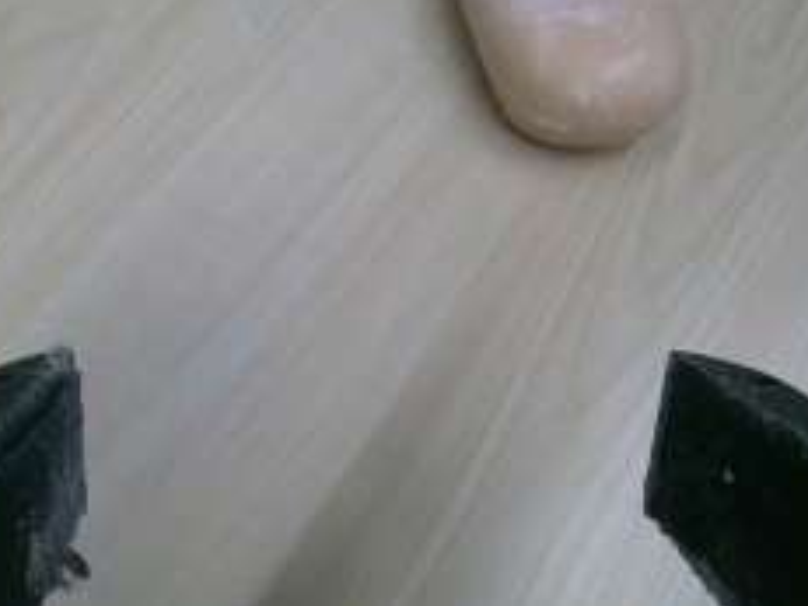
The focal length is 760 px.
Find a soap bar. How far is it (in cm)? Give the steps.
Location: (571, 8)
Edge pixels: (473, 36), (683, 36)
Span in pixels = 683 − 473 = 210 px
Real span ≈ 5.4 cm
Depth = focal length × real span / span in pixels = 760 × 5.4 / 210 = 19.5 cm
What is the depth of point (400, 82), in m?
0.215
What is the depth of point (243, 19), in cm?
22.2
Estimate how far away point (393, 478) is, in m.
0.168
